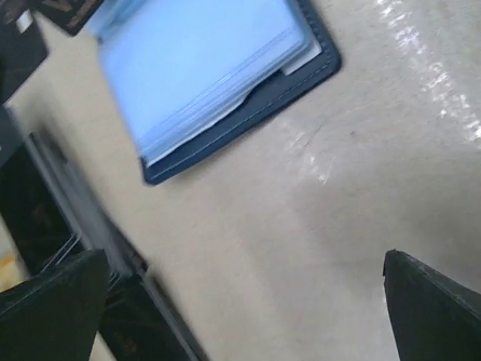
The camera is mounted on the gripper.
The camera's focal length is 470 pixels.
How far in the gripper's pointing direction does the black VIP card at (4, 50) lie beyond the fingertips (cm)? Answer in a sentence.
In the gripper's forward direction, the gap from the tips to the black VIP card at (4, 50) measures 17.0 centimeters.
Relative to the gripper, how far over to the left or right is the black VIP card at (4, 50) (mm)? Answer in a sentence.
Measured sideways from the fingers, the position of the black VIP card at (4, 50) is 153 millimeters to the left.
